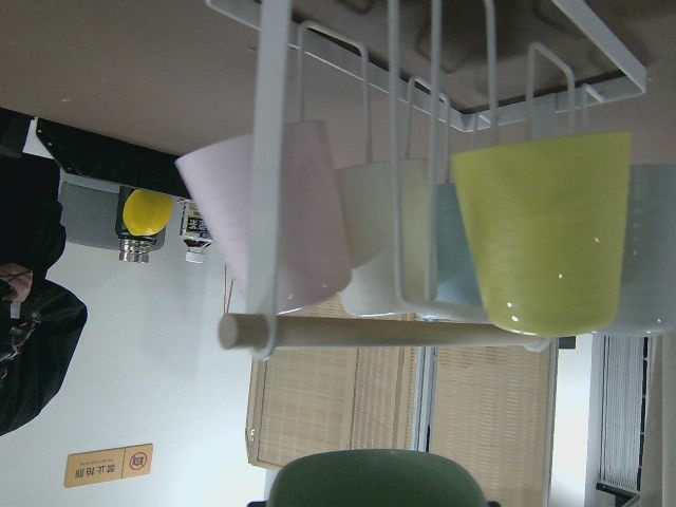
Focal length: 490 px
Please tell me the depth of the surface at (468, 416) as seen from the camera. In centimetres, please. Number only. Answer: 136.3
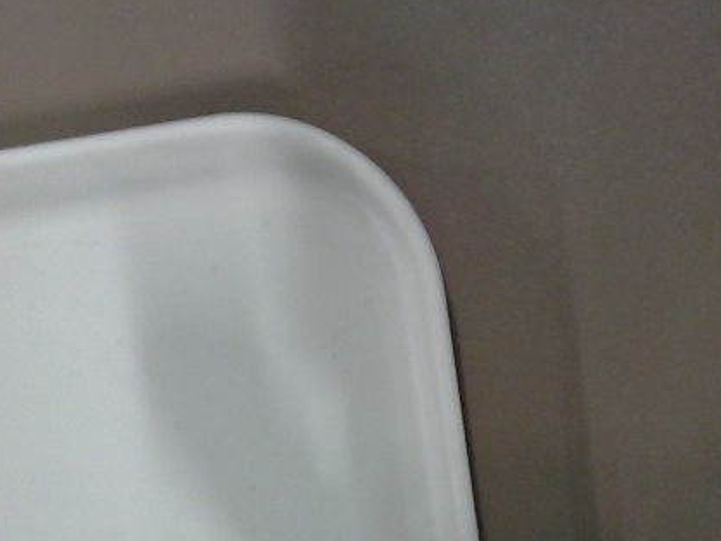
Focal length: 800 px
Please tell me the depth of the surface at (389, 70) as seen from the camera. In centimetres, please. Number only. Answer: 14.7
